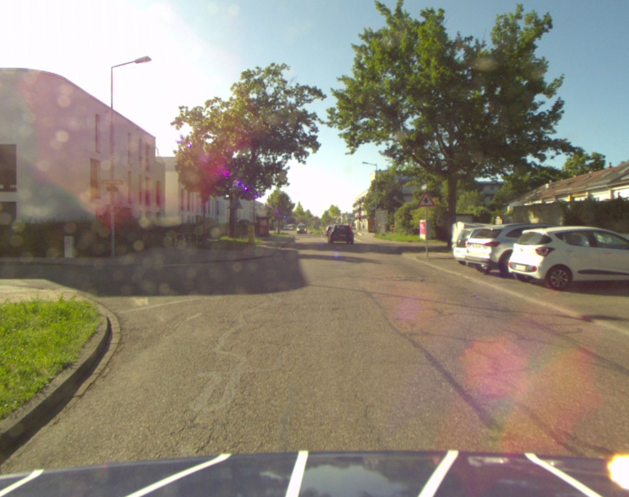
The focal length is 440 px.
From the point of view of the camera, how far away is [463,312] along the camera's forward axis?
9.52 meters

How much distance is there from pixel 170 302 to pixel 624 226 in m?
15.7

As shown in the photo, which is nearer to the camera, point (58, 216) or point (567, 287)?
point (567, 287)

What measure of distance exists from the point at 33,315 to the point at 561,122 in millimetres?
18717

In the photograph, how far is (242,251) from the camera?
2423 cm

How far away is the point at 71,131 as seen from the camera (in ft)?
76.2

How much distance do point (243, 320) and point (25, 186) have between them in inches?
767

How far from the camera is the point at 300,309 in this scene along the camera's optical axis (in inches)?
337

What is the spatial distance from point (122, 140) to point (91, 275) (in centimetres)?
2009

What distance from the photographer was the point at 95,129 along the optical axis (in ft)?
86.0

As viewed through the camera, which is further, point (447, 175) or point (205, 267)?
point (447, 175)

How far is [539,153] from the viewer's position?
18.8m

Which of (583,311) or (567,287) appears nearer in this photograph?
(583,311)

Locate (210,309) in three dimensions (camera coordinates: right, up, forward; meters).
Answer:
(-2.05, -1.18, 8.65)

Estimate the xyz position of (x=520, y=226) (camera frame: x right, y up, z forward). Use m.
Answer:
(11.35, 1.23, 24.75)

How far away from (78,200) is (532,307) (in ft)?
76.1

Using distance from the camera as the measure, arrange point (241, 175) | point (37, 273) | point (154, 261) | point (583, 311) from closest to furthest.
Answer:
point (583, 311), point (37, 273), point (154, 261), point (241, 175)

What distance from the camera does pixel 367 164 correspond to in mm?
51315

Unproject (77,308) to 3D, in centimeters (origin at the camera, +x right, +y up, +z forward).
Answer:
(-455, -113, 838)

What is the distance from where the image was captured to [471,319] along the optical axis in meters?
8.74

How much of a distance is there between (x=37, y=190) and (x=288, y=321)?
65.1 ft

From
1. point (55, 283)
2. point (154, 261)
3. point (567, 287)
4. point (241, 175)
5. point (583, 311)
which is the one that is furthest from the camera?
point (241, 175)

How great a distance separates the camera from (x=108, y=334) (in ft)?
22.8
